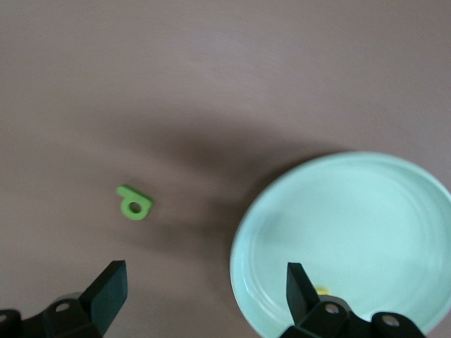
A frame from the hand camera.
Which side of the olive-green b-shaped letter do I put my fingers on to slide it closer to the gripper, right or left, in the camera view?
=> left
Is the strip of image to the left of the olive-green b-shaped letter wider than the strip to its right?
=> no
Turning the photo upside down by spinning it 180 degrees, on which side would the green plate at (351, 226) appear, left or right?
=> left
To push the green plate at (351, 226) off the nearer of the photo's left and right edges, which side of it do I poke, left or right?
=> left
